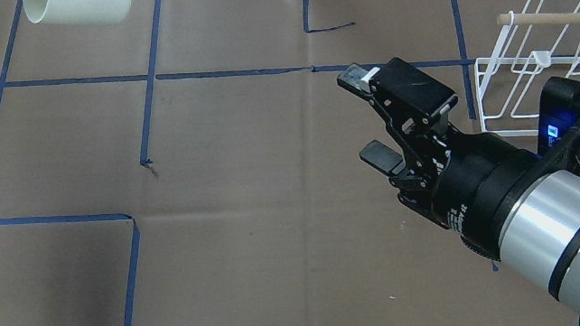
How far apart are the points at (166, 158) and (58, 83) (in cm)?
23.1
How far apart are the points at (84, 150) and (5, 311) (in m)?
0.258
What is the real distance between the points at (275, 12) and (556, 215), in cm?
75.5
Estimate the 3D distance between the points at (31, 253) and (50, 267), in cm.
3.8
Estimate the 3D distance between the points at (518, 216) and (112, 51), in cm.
80.7
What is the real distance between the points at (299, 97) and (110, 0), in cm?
40.6
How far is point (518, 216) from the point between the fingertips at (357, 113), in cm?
18.2
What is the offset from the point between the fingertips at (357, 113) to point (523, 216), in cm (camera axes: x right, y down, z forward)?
9.2, 8.8, -13.5
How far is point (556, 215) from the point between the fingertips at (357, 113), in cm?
20.1
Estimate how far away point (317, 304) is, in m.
0.828
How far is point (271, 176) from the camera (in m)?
0.908
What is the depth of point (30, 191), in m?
0.921
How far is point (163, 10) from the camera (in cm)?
104.7
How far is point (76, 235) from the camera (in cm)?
89.1
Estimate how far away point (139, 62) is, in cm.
100.3
